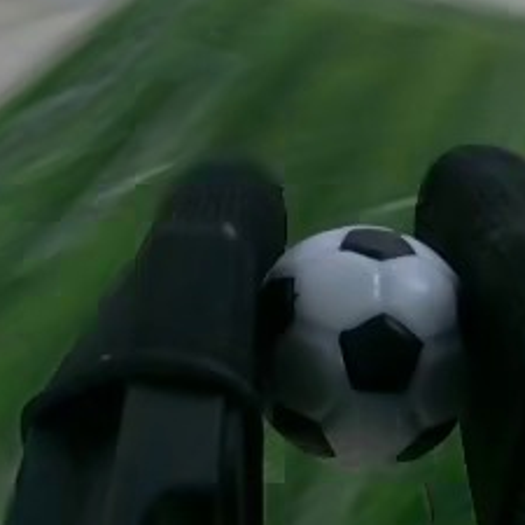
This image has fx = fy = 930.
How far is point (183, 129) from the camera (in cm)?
24.1
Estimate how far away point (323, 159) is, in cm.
22.9
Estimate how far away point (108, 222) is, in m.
0.215
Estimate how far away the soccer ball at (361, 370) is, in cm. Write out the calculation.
Physical span ~ 2.1 cm
Endpoints: (354, 226), (367, 462)
Span in the image = sqrt((367 - 354)**2 + (462 - 226)**2) = 236 px
Depth = focal length * physical span / span in the image = 930 * 2.1 / 236 = 8.3 cm
